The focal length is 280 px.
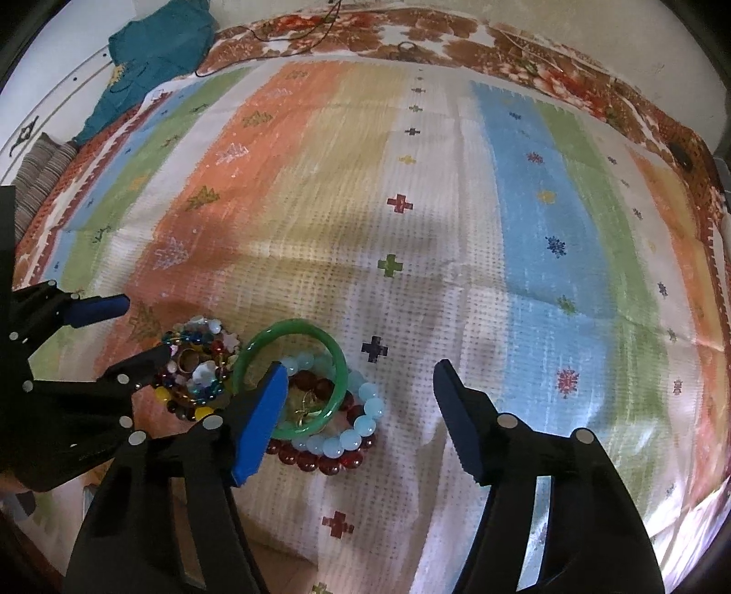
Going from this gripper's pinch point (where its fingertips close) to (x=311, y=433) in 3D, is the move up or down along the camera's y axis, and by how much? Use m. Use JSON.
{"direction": "down", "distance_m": 0.037}

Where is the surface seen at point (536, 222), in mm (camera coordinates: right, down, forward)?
(151, -67, 208)

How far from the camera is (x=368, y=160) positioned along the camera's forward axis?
0.237m

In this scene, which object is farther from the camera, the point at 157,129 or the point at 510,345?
the point at 157,129

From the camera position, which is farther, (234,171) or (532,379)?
(234,171)

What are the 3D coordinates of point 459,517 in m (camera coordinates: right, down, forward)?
(0.057, 0.132, 0.124)

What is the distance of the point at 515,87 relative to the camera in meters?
0.339

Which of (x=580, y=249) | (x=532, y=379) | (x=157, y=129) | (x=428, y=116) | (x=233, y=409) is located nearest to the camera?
(x=233, y=409)

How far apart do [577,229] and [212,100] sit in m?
0.531

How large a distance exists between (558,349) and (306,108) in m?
0.364

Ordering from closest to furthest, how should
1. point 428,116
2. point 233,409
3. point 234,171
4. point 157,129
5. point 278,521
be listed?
1. point 233,409
2. point 278,521
3. point 234,171
4. point 428,116
5. point 157,129

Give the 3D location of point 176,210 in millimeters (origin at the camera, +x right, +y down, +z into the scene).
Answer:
(-190, -89, 225)

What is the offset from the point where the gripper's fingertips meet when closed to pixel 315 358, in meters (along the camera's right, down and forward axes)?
(-0.031, -0.001, 0.035)

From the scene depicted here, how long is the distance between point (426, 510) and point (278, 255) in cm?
19.9

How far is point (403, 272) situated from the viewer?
0.187m

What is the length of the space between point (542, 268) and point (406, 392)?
144 mm

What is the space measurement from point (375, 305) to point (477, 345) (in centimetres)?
7.0

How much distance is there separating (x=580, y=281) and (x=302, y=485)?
25.9cm

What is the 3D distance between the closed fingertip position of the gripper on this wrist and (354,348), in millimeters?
42

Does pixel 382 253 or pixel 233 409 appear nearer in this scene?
pixel 233 409

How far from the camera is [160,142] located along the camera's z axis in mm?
285

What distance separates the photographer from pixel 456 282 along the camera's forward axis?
0.602ft

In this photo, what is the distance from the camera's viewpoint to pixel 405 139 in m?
0.250

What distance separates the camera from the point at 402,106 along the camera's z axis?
0.281m

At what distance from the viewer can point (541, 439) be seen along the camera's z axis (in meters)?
0.066

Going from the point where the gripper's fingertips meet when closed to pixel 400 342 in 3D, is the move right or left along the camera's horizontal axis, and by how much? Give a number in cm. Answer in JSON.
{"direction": "right", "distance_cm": 2.0}

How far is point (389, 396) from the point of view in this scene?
0.159m
